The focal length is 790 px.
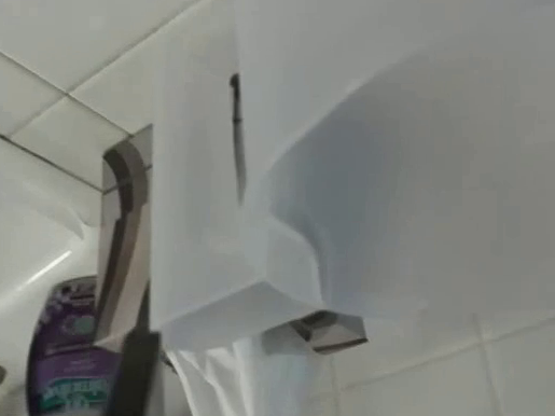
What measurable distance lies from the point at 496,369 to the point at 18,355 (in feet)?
1.34

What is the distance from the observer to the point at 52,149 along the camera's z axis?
0.47 meters

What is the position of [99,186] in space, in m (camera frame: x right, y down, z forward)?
(-0.115, -0.013, 0.508)

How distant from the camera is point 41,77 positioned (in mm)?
428

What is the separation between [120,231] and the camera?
0.45m

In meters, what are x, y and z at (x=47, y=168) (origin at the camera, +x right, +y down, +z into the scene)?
(-0.142, -0.024, 0.482)

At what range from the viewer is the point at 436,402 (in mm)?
524

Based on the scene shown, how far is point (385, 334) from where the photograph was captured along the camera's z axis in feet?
1.86

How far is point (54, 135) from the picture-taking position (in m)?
0.47

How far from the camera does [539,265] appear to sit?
0.23m

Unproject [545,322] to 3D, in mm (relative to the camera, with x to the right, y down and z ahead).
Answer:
(168, 73, 504)

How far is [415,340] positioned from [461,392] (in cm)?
5.1

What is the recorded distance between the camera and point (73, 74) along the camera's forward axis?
1.407 feet

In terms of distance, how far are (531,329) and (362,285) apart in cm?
31.1

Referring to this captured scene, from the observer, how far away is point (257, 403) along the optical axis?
41.3cm
